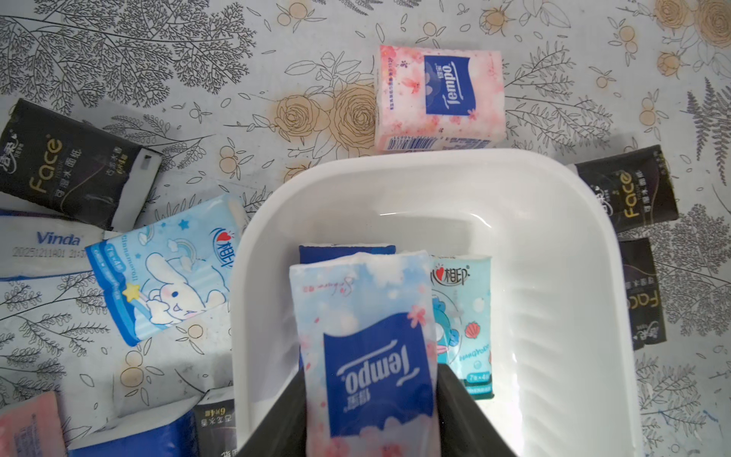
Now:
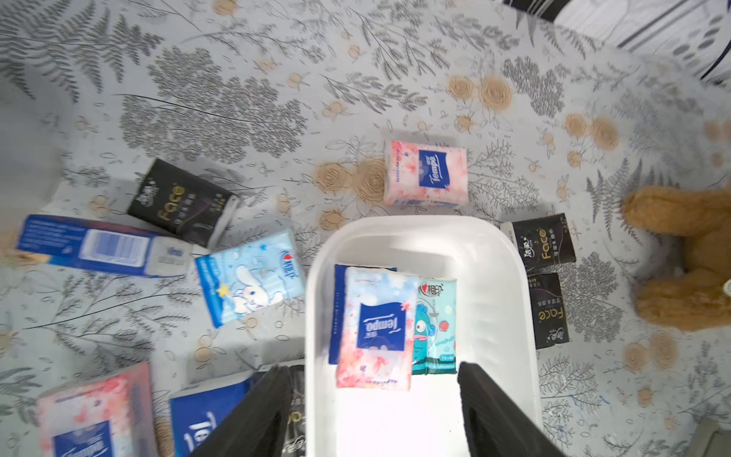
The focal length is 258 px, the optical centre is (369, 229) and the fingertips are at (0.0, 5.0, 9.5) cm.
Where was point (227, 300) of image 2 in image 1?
[140, 307]
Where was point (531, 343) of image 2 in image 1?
[626, 357]
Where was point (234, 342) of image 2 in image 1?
[174, 358]
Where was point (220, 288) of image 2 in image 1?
[128, 290]
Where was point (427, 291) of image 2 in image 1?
[445, 278]
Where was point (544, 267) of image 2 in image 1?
[625, 230]
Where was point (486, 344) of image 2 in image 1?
[537, 350]
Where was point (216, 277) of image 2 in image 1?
[119, 273]
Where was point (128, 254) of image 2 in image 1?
out of view
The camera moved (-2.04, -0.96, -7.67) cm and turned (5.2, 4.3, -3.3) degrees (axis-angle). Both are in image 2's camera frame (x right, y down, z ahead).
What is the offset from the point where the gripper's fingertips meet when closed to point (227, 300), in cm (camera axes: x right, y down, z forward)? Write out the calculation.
In image 1: (140, 307)
Lens distortion: small
Corrected for the turn = (140, 307) rotated by (-5.2, -4.3, 3.3) degrees = (89, 325)
Shift in x = 89 - 227 = -138 px
Pixels from centre = 89 - 369 = -280 px
Depth = (focal length × move right - pixels from centre × move ahead) / shift = (258 × (-2.04) - (-280) × (-7.67)) / (-138) = (-526.32 - 2147.6) / (-138) = -2673.92 / (-138) = 19.4 cm
Right of the camera ≈ -10.7 cm
Down from the camera ≈ 5.0 cm
From the fingertips = (right, down, depth) - fingertips = (-10.7, 5.0, 19.4) - (0.0, 5.0, 9.5) = (-10.7, 0.0, 9.9) cm
Between the fingers? no
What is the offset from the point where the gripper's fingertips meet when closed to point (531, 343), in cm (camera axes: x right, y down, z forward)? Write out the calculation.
In image 1: (626, 357)
Lens distortion: small
Corrected for the turn = (626, 357) rotated by (-5.2, -4.3, 3.3) degrees = (594, 392)
Shift in x = 594 - 531 = 63 px
Pixels from centre = 594 - 369 = 225 px
Depth = (focal length × move right - pixels from centre × move ahead) / shift = (258 × (-2.04) - 225 × (-7.67)) / 63 = (-526.32 - (-1725.75)) / 63 = 1199.43 / 63 = 19.0 cm
Right of the camera ≈ 12.0 cm
Down from the camera ≈ 7.9 cm
From the fingertips = (right, down, depth) - fingertips = (12.0, 7.9, 19.0) - (0.0, 5.0, 9.5) = (12.0, 2.9, 9.5) cm
Between the fingers? no
